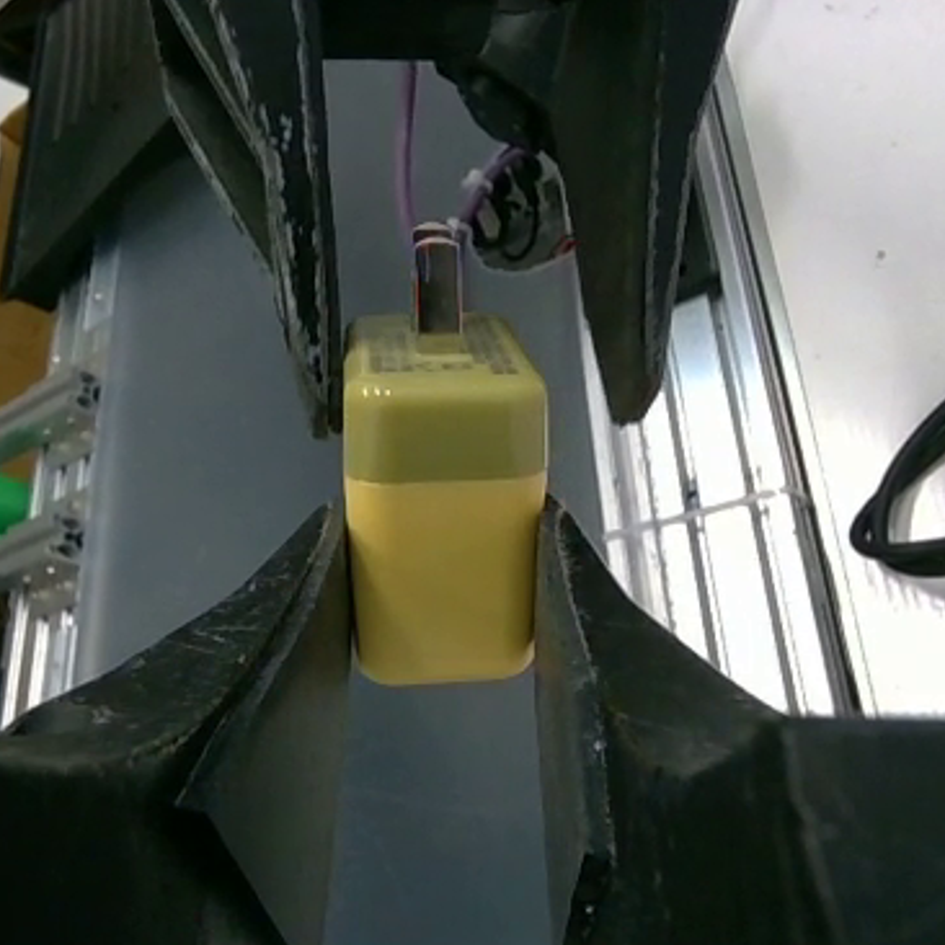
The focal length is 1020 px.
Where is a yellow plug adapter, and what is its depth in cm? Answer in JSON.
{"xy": [447, 406], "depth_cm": 13.0}
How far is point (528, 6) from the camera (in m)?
0.197
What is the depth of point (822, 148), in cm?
47.6
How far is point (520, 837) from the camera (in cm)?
3.1
